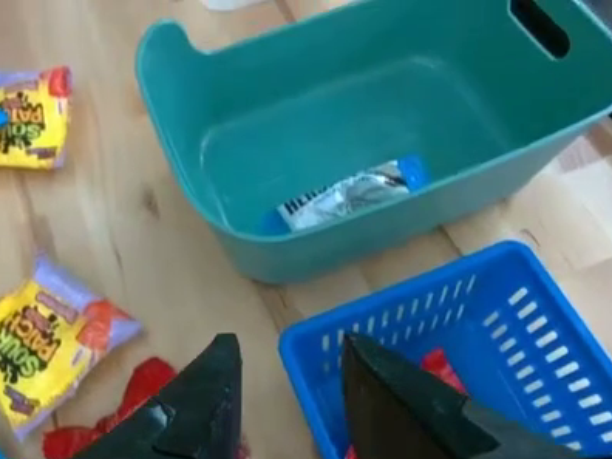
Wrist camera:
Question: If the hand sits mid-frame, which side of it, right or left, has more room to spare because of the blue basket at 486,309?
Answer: left

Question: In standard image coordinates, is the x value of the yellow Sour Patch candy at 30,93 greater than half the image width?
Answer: no

